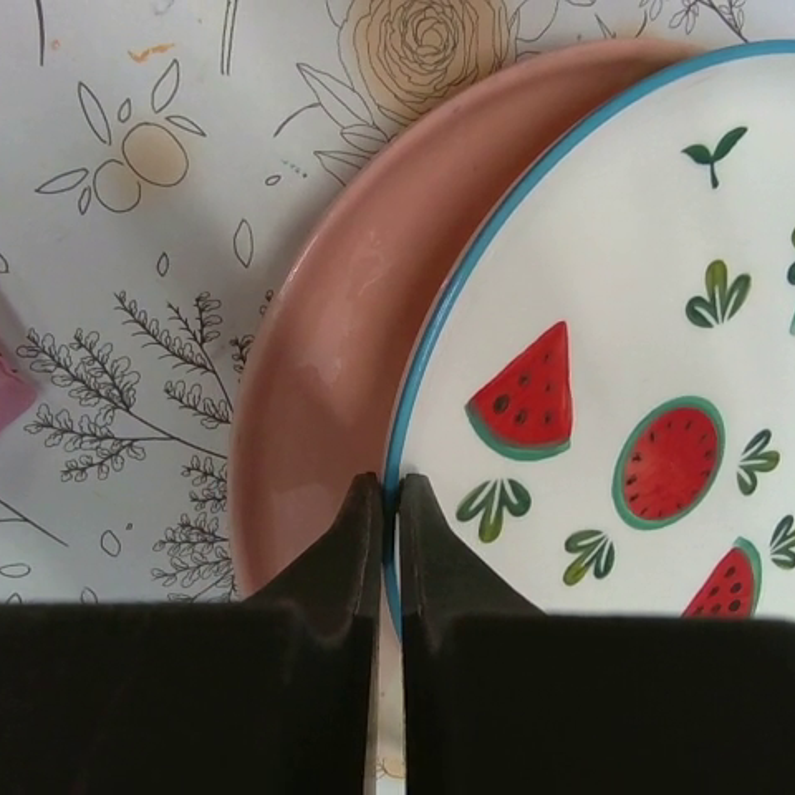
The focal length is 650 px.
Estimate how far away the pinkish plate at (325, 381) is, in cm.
14.8
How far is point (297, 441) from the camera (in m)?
0.153
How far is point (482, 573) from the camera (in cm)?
8.8
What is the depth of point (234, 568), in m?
0.159
